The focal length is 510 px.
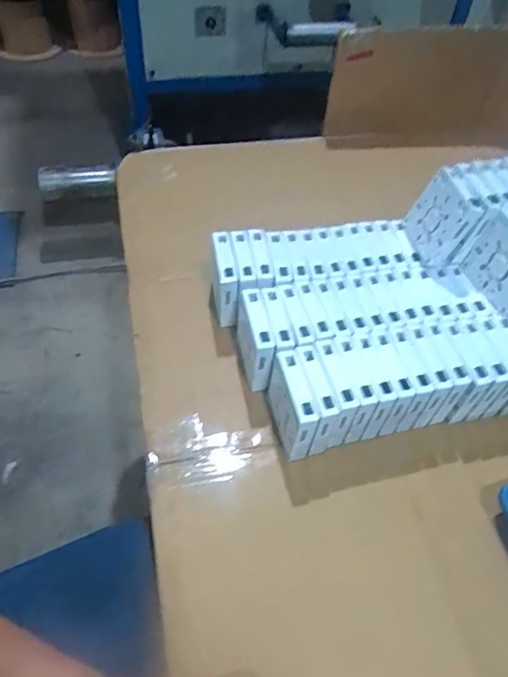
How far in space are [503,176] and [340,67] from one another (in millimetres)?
431

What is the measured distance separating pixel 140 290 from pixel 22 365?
3.074 ft

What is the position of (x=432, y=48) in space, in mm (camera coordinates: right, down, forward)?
(299, -486, 862)

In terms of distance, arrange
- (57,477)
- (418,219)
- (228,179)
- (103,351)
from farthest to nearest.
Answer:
(103,351) → (57,477) → (228,179) → (418,219)

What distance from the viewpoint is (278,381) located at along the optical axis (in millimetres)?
558

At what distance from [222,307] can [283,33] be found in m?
1.14

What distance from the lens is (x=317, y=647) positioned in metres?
0.56

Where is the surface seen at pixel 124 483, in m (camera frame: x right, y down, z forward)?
(-0.329, 0.368, 1.310)

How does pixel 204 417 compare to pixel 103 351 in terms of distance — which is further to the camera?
pixel 103 351

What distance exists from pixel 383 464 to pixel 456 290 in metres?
0.22

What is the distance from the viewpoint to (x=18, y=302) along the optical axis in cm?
164.5

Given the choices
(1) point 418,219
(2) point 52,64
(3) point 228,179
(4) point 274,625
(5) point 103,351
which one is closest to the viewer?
(4) point 274,625

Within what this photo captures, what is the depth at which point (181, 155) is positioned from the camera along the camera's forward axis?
0.88 m

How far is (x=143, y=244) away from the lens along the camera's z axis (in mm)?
807

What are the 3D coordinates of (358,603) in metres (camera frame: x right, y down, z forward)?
(0.113, 0.287, 0.557)

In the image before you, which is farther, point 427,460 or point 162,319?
point 162,319

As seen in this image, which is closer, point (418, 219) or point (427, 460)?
point (427, 460)

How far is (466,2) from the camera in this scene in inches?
57.46

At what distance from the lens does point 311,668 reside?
21.72 inches

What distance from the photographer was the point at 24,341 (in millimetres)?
1537

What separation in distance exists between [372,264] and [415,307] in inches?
3.13

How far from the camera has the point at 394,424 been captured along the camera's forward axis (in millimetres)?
565

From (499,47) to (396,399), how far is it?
70.8 centimetres
